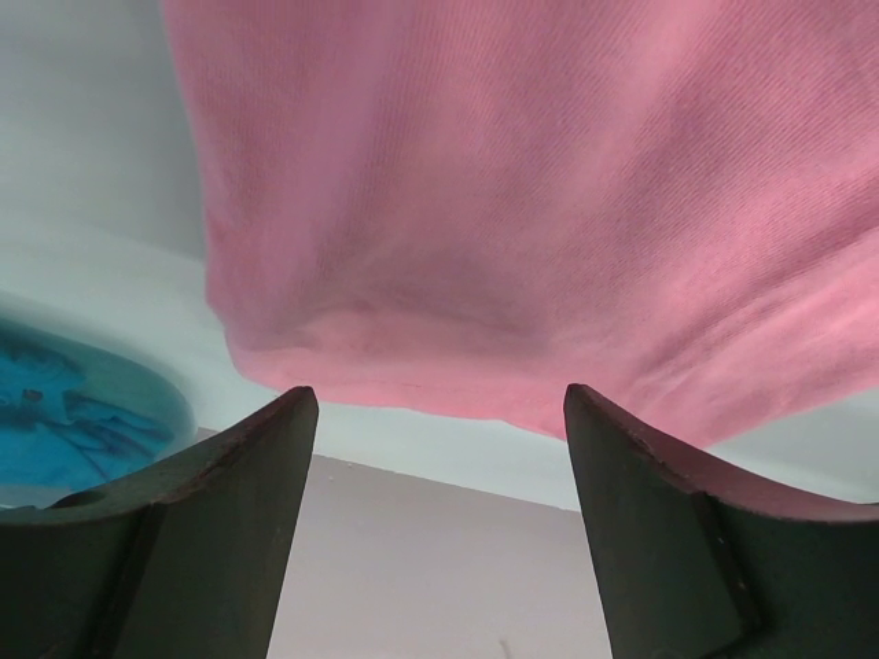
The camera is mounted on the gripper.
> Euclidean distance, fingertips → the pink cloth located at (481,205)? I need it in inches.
approx. 2.3 in
